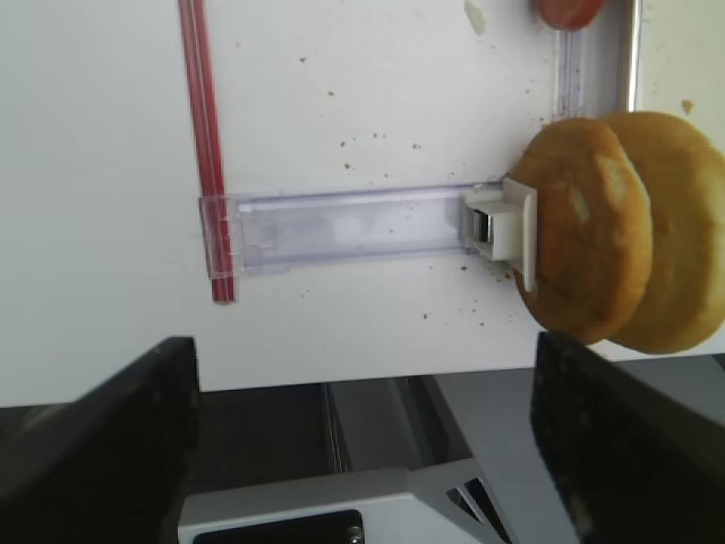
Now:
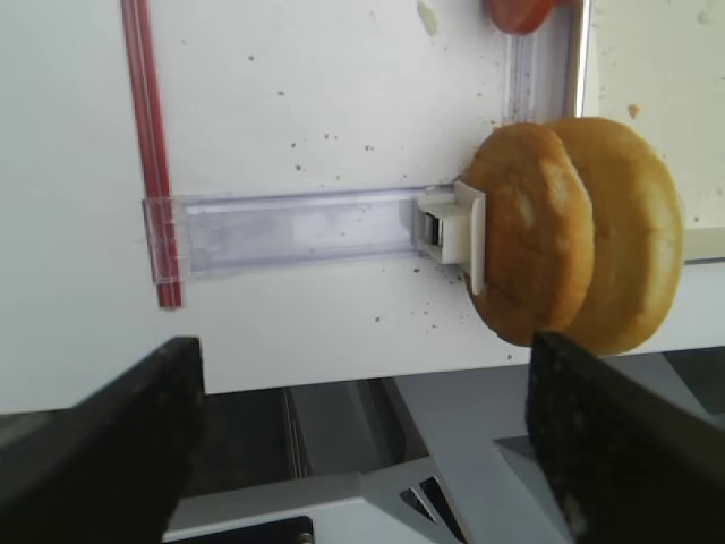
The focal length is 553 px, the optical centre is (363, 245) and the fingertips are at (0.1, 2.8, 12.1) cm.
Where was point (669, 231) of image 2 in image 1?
out of view
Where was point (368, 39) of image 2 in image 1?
[416, 38]
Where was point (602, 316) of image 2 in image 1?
[660, 313]
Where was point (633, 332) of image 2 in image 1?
[694, 330]
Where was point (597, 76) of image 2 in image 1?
[650, 71]
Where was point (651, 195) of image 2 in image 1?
[713, 189]
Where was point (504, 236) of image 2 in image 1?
[557, 232]
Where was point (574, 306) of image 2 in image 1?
[633, 303]
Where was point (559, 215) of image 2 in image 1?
[615, 210]
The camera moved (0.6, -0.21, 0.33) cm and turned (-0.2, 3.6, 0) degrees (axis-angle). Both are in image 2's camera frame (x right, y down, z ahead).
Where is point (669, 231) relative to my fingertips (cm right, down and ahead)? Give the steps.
Same point in image 1: out of view, so can't triangulate
Estimated depth ~ 18.3 cm
Right of the camera = (x - centre x) * depth / focal length = (669 - 363) * 18.3 / 553 = 10.1 cm
Down from the camera = (y - centre y) * depth / focal length = (231 - 245) * 18.3 / 553 = -0.5 cm
Offset = (right, down, depth) - fingertips = (10.1, -0.5, 18.3) - (0.1, 2.8, 12.1) = (10.0, -3.3, 6.2) cm
Between the fingers? no
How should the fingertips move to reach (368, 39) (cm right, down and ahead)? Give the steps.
Same point in image 1: (416, 38)
Lens distortion: small
Without the rotation = (416, 38) rotated by (0.2, -3.6, 0) degrees = (381, 37)
Disparity in x = 381 - 368 = 13 px
Pixels from centre = 381 - 363 = 18 px
Depth = (focal length * move right - pixels from centre * move ahead) / disparity = (553 * 0.6 - 18 * 0.33) / 13 = (331.8 - 5.94) / 13 = 325.86 / 13 = 25.1 cm
Right of the camera = (x - centre x) * depth / focal length = (368 - 363) * 25.1 / 553 = 0.2 cm
Down from the camera = (y - centre y) * depth / focal length = (39 - 245) * 25.1 / 553 = -9.4 cm
Offset = (right, down, depth) - fingertips = (0.2, -9.4, 25.1) - (0.1, 2.8, 12.1) = (0.1, -12.2, 13.0) cm
Between the fingers? no
